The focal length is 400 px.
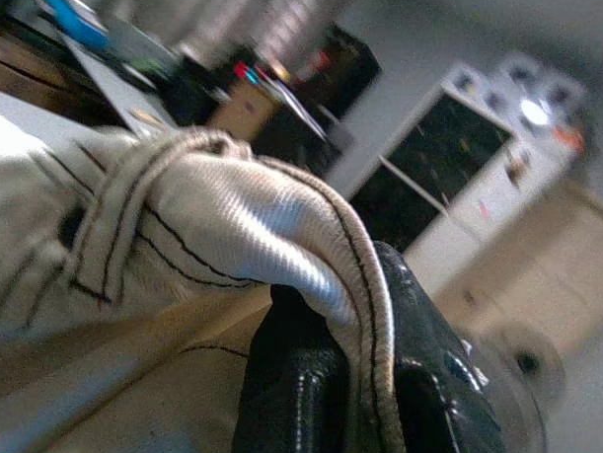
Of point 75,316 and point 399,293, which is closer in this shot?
point 399,293

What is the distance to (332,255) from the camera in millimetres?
66

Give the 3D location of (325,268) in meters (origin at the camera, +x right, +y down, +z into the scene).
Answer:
(0.004, 0.007, 0.066)

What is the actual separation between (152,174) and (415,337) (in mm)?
58

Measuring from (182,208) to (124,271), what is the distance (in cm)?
2.5

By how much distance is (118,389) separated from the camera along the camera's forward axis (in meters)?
0.093

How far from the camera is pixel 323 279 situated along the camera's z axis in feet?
0.212

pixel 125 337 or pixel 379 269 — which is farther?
pixel 125 337

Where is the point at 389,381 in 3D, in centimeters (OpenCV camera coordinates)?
(1.3, 2.3, 5.8)

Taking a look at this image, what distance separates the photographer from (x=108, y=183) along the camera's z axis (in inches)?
3.33

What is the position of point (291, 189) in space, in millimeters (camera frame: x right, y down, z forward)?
(-2, -6, 69)

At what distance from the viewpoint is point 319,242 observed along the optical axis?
0.067 meters

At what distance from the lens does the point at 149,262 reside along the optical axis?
0.085 m

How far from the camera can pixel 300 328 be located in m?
0.066

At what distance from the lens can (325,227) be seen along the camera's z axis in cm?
6.7

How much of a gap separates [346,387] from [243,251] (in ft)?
0.092

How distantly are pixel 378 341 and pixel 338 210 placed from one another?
0.075 ft

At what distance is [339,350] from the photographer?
0.062 m

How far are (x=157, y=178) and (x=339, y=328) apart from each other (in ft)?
0.154
